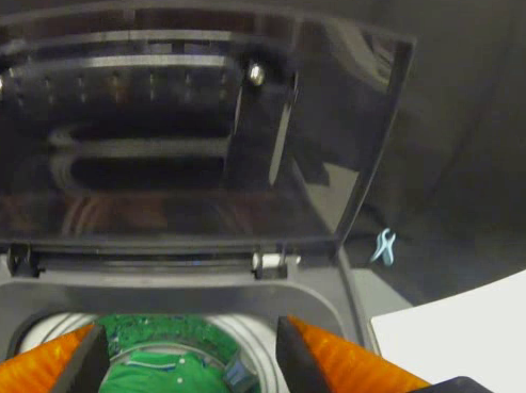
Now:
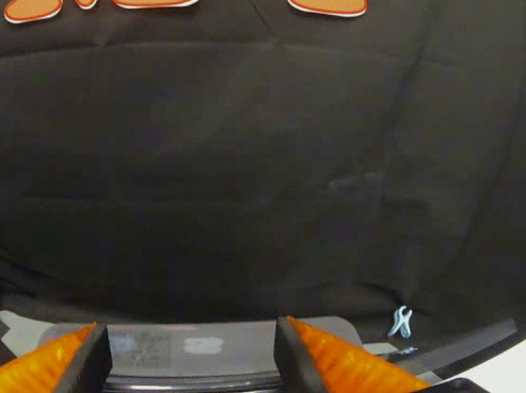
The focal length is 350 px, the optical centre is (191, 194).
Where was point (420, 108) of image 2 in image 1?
[403, 15]
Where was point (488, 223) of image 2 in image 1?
[476, 144]
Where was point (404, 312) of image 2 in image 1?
[388, 236]
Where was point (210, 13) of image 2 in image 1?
out of view
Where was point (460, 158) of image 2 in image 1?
[446, 72]
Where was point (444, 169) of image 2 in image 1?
[429, 81]
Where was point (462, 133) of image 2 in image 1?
[449, 47]
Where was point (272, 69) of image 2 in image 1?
out of view
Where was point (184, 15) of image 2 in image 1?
out of view
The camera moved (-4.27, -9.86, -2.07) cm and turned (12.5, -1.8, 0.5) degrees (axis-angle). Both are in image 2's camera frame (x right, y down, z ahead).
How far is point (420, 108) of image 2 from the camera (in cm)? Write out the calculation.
Same point in image 1: (403, 15)
Lens distortion: too large to triangulate
Depth ≈ 65.9 cm
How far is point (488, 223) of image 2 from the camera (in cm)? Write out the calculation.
Same point in image 1: (476, 144)
Lens distortion: too large to triangulate
Depth ≈ 70.4 cm
